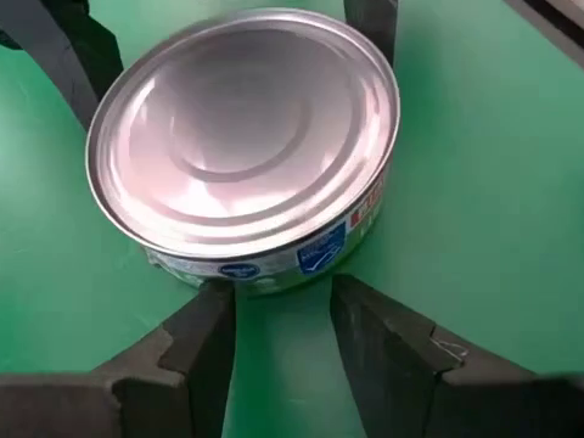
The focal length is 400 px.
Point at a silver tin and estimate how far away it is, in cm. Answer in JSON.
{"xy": [245, 127], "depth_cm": 9.4}
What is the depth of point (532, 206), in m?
0.11
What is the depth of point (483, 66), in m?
0.14
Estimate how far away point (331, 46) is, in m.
0.10
